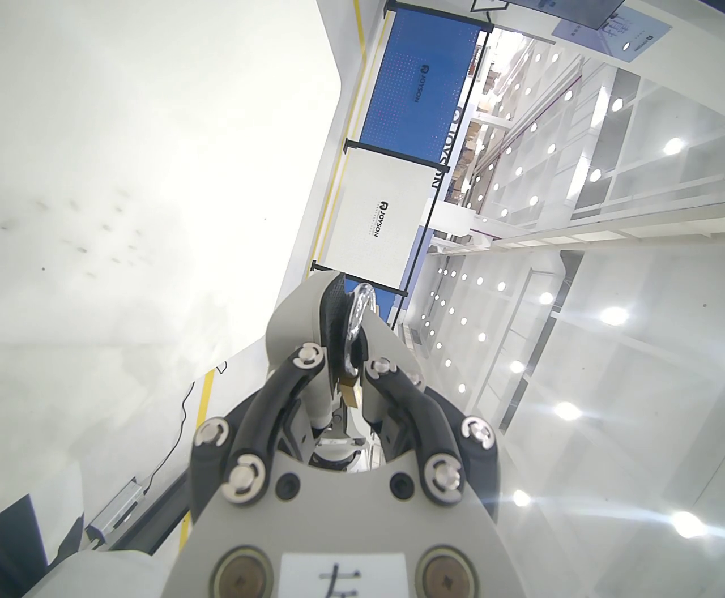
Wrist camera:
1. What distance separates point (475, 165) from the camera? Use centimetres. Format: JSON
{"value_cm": 875.4}
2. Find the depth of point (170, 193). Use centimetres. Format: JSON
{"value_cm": 25.5}
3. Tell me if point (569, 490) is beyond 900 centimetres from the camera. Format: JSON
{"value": false}
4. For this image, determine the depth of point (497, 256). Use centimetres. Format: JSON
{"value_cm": 831.8}
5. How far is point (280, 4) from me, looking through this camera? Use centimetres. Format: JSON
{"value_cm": 29.1}
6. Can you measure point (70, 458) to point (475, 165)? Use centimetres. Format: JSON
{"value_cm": 1058.1}
